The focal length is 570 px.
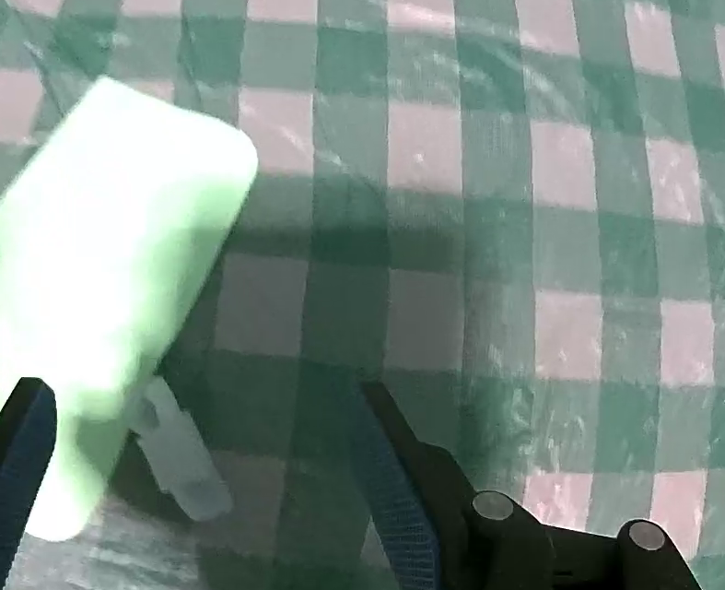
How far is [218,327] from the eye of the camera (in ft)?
0.63

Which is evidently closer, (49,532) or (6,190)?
(49,532)

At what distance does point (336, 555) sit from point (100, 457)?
87 millimetres

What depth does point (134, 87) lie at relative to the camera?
20.2 cm

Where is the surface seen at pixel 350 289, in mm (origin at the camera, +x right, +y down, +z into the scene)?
(-4, -2, 201)

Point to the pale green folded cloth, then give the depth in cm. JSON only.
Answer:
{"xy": [82, 280], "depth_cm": 18.4}

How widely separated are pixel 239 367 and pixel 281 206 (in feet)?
0.20

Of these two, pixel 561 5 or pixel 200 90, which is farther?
pixel 561 5

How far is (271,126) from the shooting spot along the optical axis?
20.8cm

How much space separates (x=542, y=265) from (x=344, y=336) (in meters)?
0.08

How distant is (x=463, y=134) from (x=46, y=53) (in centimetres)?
17.8

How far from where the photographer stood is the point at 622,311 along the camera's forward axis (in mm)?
211

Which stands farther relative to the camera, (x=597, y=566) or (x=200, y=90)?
(x=200, y=90)

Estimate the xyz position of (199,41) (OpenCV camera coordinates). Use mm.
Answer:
(-63, -104, 210)

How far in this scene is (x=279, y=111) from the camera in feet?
0.69

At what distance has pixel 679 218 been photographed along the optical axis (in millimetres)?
221

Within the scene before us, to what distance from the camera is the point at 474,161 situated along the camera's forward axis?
0.22 metres

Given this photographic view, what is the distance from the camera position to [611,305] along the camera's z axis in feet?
0.69
